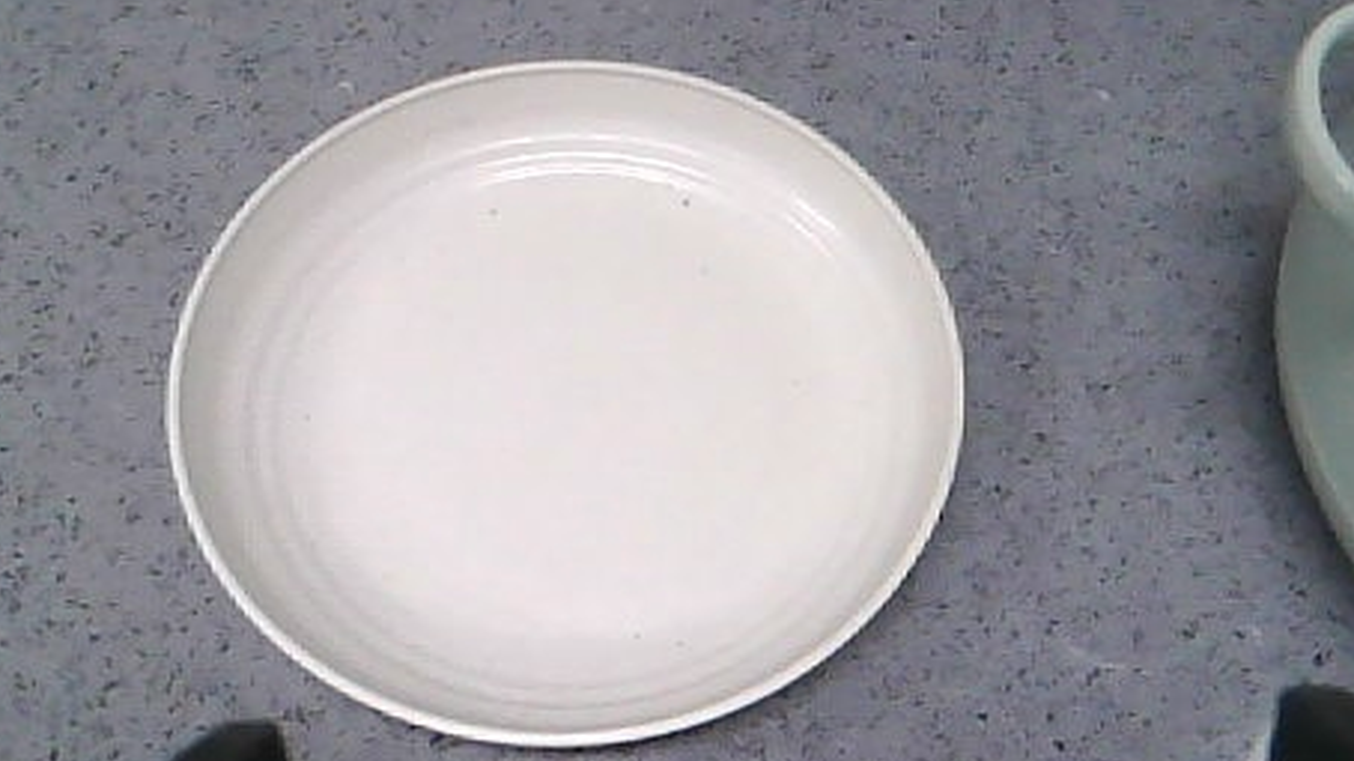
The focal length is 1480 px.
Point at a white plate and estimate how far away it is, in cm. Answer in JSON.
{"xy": [568, 374], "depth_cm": 39.4}
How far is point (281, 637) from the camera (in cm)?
33.2
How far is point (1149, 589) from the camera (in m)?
0.387
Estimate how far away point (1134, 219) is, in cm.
44.5
